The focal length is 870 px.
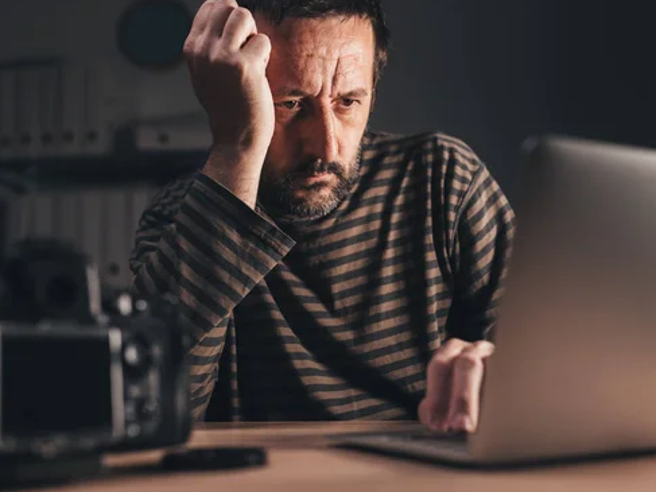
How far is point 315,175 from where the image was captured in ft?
4.37

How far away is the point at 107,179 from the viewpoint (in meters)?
2.30

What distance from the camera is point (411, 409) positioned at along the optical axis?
4.35 ft

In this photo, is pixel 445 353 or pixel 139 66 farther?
pixel 139 66

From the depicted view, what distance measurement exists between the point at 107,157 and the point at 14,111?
10.2 inches

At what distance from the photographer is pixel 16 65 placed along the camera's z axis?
251 centimetres

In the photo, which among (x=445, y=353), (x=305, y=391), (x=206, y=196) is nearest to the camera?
(x=445, y=353)

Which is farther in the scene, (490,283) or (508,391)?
(490,283)

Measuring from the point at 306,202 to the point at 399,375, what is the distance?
299mm

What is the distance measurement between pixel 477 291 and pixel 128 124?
1.24m

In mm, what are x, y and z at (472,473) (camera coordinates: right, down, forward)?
(97, 153, 585)

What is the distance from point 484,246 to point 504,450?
0.79 m

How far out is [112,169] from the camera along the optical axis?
225 centimetres

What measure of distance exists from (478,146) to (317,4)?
3.76ft

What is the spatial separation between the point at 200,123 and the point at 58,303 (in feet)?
5.76

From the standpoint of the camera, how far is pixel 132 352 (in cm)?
56

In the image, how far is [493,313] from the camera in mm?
1325

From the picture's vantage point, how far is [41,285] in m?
0.52

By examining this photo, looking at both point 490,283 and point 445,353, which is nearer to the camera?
point 445,353

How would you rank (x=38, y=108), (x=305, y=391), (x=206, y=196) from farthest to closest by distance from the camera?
1. (x=38, y=108)
2. (x=305, y=391)
3. (x=206, y=196)

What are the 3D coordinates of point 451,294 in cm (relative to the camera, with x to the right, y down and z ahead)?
(20, 8, 139)

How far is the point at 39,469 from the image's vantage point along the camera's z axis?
0.52 meters

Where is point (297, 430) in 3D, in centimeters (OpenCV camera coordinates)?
(-3, 19, 88)
